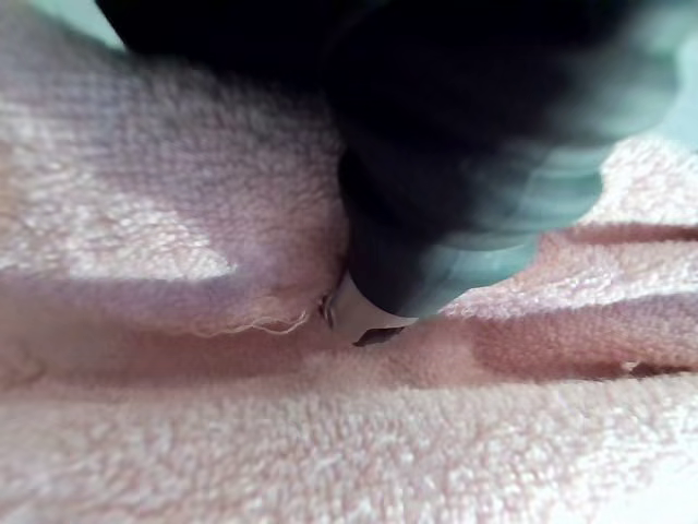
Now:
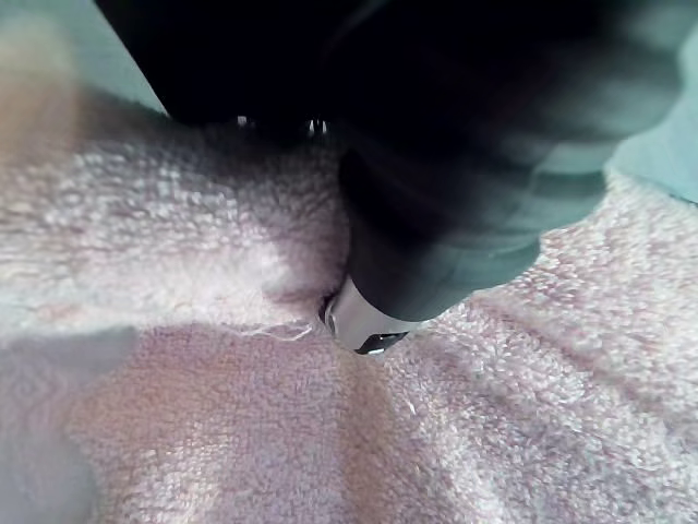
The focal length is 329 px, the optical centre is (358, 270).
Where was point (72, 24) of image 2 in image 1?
out of view
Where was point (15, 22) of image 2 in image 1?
out of view
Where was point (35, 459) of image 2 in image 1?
out of view
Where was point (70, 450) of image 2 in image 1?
out of view
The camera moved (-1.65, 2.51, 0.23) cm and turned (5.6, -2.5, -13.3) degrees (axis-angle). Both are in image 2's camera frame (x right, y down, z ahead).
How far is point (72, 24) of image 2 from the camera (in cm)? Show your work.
In image 1: out of view, so can't triangulate
Depth by eye: about 13.5 cm
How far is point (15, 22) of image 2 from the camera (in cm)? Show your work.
In image 1: out of view, so can't triangulate
Depth by eye: about 11.3 cm
